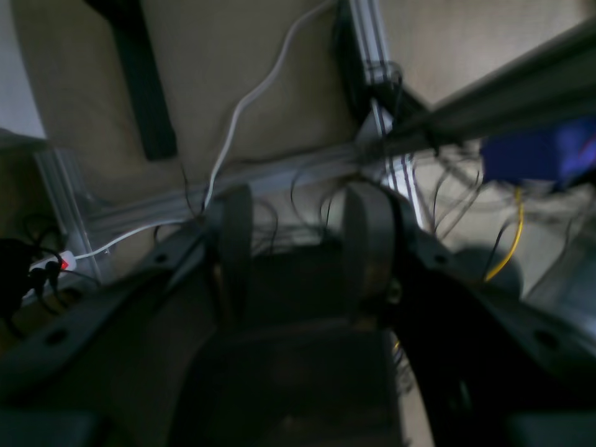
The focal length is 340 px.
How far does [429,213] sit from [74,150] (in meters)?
0.878

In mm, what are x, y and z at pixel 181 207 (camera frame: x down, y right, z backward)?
(-38, -277, -814)

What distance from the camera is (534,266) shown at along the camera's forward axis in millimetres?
855

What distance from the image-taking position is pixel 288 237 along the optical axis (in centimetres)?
82.1

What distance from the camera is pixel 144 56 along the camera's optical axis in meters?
0.758

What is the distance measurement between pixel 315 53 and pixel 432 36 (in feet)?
1.074

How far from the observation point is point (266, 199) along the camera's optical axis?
81.7 centimetres

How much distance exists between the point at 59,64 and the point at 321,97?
603mm

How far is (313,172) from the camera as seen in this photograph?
78.8cm

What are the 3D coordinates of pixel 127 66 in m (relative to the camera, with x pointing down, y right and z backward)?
(-0.352, -0.380, -0.764)

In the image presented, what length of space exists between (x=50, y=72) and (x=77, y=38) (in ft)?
0.335

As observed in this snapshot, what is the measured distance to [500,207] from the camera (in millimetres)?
840

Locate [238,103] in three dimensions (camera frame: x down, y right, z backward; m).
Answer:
(-0.274, -0.135, -0.776)

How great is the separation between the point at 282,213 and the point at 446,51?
0.581 m

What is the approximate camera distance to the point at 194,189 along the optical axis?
81.5cm

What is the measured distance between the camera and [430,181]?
2.778 feet

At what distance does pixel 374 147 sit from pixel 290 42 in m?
0.295

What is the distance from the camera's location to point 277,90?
0.765 meters
